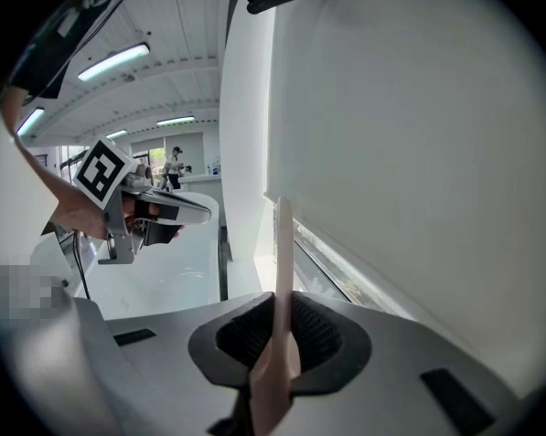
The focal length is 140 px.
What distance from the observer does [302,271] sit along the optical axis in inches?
20.50

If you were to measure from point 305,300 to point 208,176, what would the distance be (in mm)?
1573

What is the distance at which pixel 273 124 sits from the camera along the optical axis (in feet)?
1.346

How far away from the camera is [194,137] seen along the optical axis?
4.199 m

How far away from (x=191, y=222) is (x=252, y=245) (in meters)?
0.497

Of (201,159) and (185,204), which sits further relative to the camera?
(201,159)

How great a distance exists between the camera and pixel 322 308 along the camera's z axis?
2.89 inches

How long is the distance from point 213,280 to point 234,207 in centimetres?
30.2

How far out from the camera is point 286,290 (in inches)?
3.92

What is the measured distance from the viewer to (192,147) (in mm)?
4284

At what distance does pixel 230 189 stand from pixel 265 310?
53.0 cm

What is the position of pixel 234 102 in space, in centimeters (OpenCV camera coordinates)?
(-15.1, -44.0, 43.9)

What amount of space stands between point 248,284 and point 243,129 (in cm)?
60.9

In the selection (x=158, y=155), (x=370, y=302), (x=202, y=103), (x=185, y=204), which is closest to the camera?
(x=185, y=204)

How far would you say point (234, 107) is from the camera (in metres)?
0.446

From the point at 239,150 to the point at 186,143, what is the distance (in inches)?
207.36

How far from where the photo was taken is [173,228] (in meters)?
0.196

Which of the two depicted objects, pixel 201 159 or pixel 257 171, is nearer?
pixel 257 171

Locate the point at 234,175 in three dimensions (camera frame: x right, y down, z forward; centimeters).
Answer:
(-15.5, -16.9, 54.1)

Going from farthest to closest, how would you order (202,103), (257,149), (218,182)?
(202,103), (218,182), (257,149)

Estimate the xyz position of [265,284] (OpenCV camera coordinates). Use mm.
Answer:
(-31, 265, 518)

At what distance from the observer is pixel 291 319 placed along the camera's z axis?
93 millimetres

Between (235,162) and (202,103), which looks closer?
(235,162)
